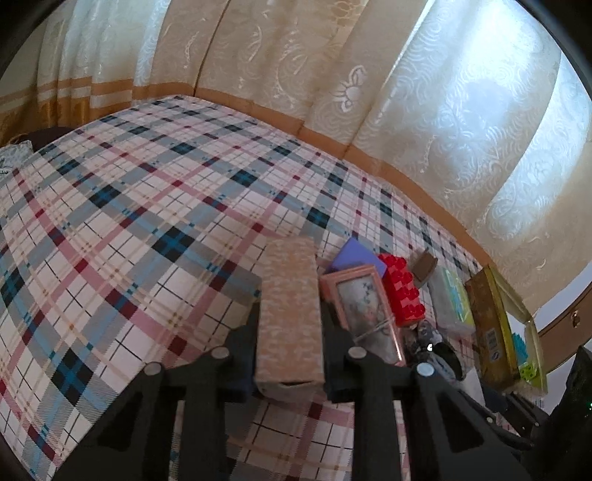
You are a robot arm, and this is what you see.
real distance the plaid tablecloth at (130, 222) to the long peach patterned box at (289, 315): 129 mm
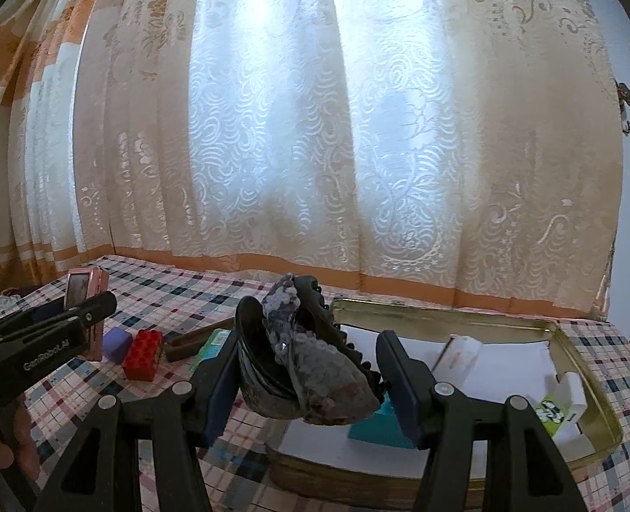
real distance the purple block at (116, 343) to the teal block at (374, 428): 272 mm
